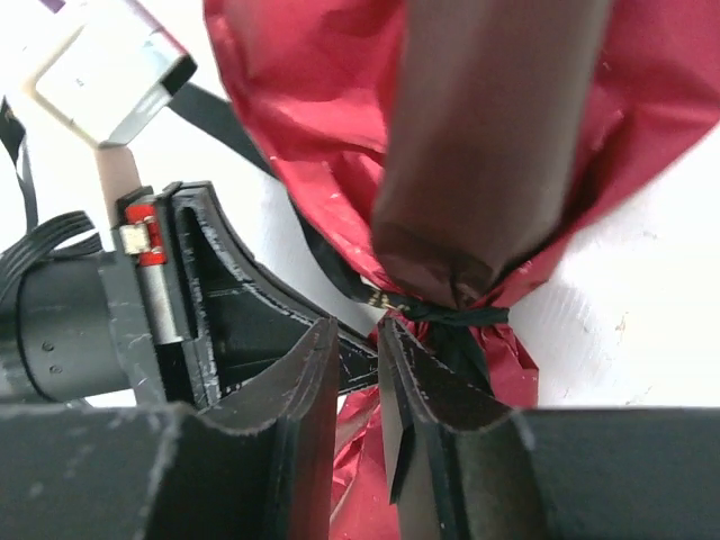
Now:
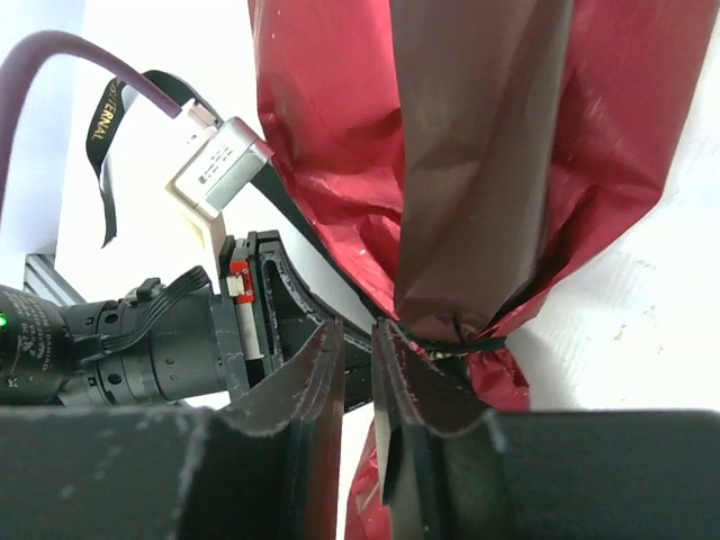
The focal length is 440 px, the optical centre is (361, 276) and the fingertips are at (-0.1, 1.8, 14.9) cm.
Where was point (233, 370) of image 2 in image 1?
[137, 359]
